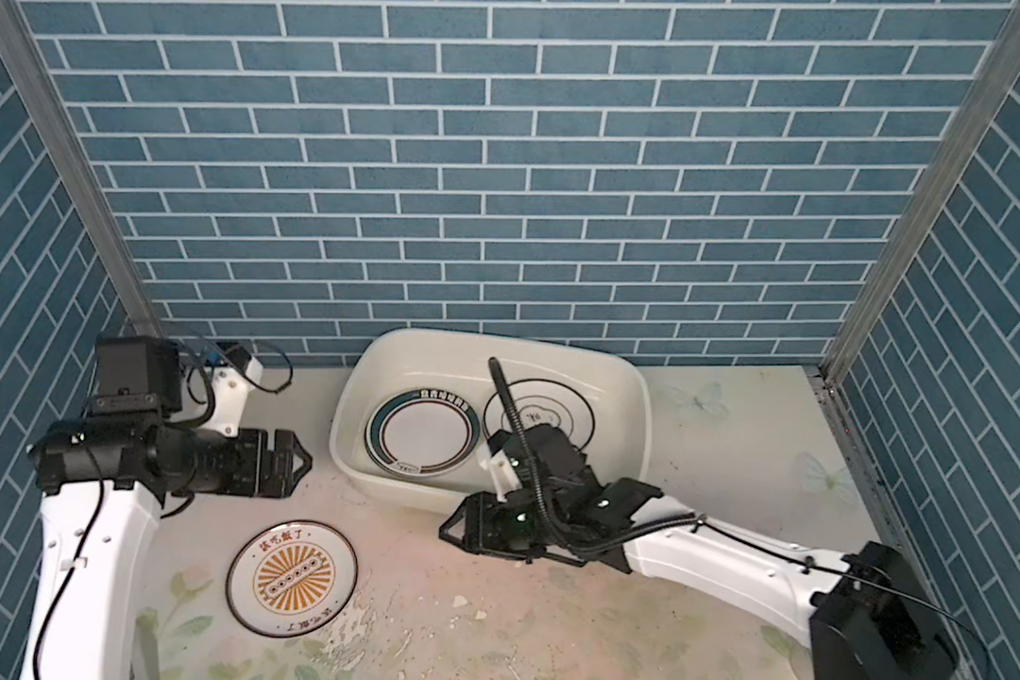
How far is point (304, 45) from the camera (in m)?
0.85
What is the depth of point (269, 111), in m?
0.92
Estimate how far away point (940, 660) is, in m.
0.51
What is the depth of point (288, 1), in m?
0.81
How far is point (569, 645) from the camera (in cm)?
91.7
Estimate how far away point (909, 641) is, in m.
0.51
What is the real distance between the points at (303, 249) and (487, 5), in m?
0.45
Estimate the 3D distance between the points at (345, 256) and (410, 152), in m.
0.21
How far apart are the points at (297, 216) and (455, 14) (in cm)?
36.4
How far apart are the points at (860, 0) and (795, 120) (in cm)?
14.5
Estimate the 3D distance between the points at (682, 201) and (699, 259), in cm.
11.3
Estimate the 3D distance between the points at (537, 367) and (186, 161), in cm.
60.8
